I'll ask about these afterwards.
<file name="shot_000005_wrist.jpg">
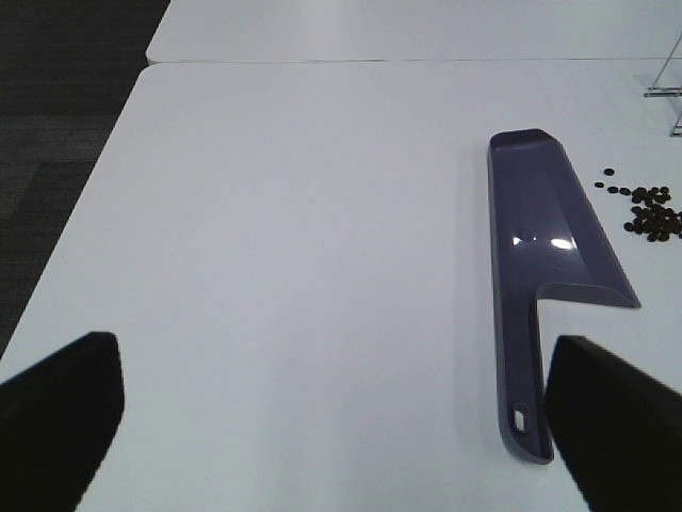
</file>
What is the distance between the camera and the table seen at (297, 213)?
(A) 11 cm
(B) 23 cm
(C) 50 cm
(C) 50 cm
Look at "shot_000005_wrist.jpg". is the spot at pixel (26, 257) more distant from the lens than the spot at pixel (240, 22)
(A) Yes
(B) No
(A) Yes
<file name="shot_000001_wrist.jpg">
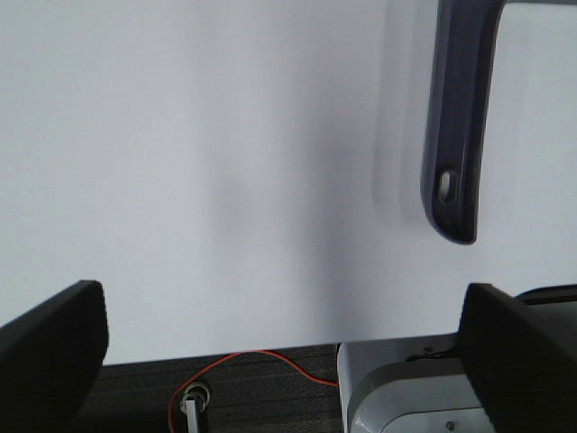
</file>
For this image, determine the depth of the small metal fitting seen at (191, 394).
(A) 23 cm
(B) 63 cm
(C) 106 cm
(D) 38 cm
(C) 106 cm
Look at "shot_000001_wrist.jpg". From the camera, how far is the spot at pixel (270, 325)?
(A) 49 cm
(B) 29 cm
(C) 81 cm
(B) 29 cm
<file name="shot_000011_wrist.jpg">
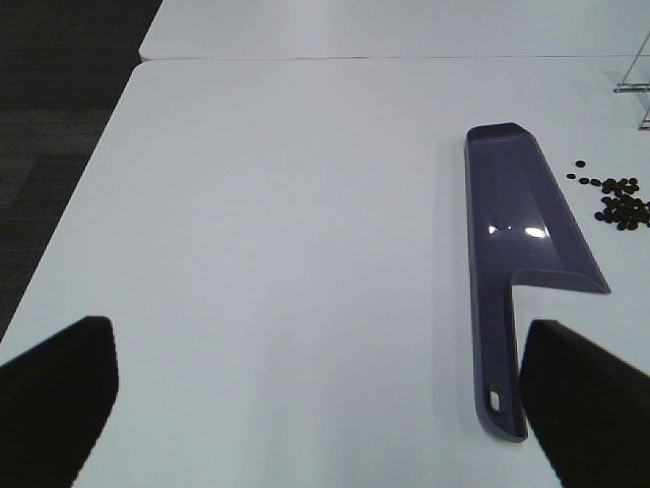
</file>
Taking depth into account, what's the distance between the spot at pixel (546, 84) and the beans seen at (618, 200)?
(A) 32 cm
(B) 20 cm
(B) 20 cm
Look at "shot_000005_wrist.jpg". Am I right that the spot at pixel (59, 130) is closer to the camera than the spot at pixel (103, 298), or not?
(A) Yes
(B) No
(B) No
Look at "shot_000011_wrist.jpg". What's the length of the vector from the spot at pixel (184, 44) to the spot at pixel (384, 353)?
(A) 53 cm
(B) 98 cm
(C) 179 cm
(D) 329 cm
(A) 53 cm
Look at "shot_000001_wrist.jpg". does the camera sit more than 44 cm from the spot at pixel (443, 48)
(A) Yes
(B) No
(B) No
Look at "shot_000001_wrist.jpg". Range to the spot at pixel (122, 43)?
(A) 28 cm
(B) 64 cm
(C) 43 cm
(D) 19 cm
(A) 28 cm
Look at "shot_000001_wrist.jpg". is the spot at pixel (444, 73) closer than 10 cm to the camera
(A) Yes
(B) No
(B) No
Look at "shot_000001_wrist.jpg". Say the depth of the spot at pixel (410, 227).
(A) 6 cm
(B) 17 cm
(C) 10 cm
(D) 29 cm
(D) 29 cm
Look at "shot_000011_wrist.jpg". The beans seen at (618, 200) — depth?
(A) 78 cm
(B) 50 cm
(B) 50 cm
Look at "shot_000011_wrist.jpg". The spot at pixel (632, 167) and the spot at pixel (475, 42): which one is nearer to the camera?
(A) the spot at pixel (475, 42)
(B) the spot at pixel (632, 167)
(B) the spot at pixel (632, 167)
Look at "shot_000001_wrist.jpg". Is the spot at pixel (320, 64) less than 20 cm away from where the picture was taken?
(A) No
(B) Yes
(A) No
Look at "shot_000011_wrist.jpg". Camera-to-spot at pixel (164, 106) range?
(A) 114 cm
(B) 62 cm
(B) 62 cm
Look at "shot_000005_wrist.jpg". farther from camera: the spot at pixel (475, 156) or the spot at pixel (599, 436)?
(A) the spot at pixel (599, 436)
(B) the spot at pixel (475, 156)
(B) the spot at pixel (475, 156)
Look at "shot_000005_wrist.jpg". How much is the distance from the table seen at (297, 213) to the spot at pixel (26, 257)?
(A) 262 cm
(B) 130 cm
(B) 130 cm
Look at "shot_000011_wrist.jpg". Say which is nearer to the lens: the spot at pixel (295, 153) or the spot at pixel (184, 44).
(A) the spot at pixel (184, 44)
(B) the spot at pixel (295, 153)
(B) the spot at pixel (295, 153)
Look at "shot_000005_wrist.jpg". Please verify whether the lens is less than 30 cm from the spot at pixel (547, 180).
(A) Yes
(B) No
(B) No
